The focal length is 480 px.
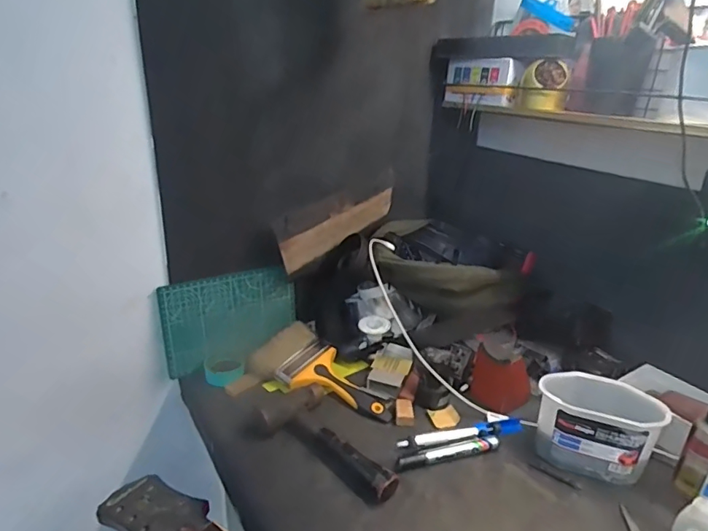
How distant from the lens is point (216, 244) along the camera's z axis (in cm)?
75.3

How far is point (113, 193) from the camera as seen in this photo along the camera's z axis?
58.9cm

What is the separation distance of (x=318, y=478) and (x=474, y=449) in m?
0.205

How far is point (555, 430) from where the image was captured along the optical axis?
599mm

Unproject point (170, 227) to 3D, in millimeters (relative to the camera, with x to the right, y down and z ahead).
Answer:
(-264, -54, 698)

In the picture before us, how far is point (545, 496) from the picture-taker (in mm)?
578

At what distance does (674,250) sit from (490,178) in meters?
0.368

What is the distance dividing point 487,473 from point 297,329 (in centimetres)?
35.5

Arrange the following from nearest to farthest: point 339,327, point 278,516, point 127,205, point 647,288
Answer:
point 278,516
point 127,205
point 647,288
point 339,327

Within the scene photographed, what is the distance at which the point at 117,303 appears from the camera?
697mm

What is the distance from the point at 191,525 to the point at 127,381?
310 millimetres

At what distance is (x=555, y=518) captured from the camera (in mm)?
555

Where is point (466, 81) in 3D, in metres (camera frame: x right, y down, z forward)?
(0.187, -0.305, 0.801)

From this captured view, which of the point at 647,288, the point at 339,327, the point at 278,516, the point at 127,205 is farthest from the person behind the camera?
the point at 339,327

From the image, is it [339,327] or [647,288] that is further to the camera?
[339,327]

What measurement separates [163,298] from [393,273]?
346 millimetres

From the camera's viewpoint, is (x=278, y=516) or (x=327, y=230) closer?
(x=278, y=516)

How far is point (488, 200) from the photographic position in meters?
0.956

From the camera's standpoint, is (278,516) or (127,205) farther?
(127,205)

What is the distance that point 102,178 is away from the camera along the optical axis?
560 millimetres

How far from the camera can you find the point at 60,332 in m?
0.669

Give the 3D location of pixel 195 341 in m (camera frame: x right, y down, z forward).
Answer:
(-0.246, 0.119, 0.755)

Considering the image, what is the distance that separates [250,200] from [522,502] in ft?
1.839
